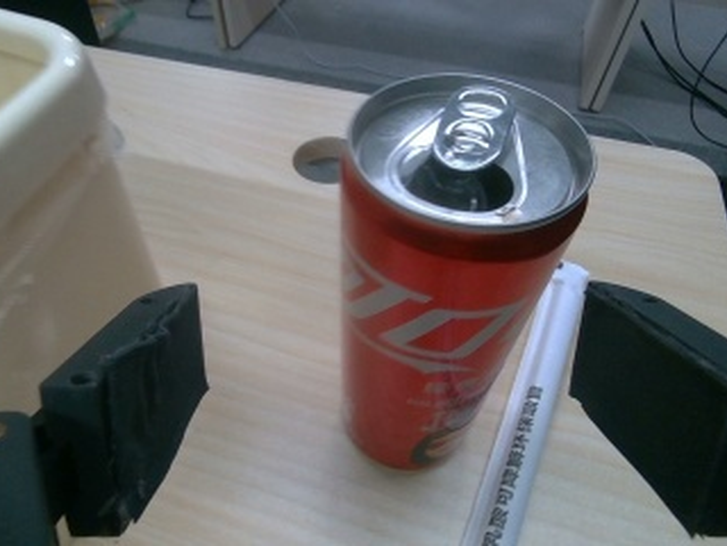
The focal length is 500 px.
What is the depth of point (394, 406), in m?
0.160
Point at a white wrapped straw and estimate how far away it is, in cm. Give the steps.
Location: (530, 410)
Edges: (507, 401), (552, 415)
Size in pixels = sqrt((552 - 507)^2 + (415 - 401)^2) = 47 px
True size ≈ 2.0 cm
Distance = focal length * true size / size in pixels = 500 * 2.0 / 47 = 21.3 cm
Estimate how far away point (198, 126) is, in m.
0.356
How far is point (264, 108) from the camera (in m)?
0.372
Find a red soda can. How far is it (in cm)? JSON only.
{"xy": [453, 283], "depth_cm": 10.8}
